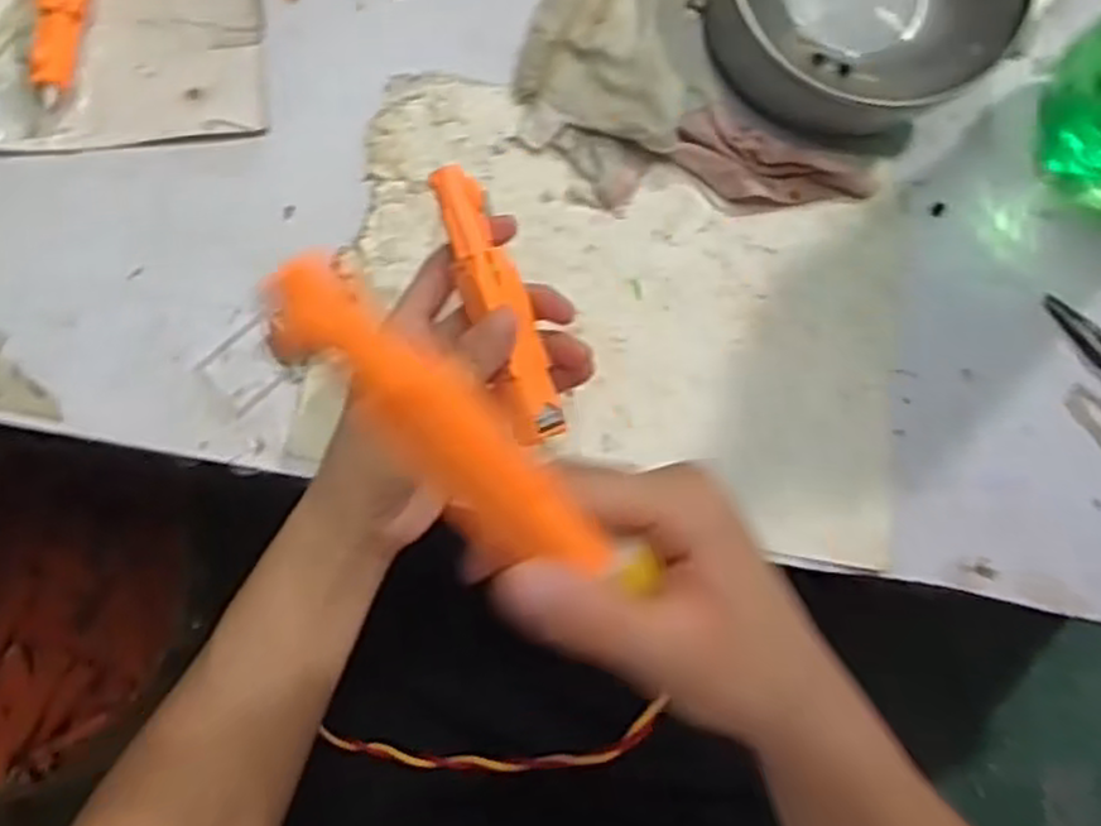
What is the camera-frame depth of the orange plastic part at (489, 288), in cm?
38.1
